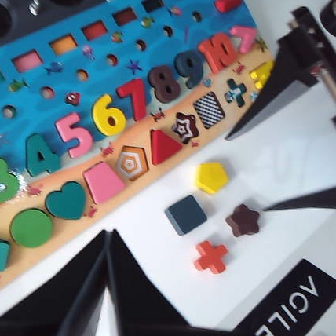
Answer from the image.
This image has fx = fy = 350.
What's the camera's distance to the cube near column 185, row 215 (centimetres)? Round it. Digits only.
36
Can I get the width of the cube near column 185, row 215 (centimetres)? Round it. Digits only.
4
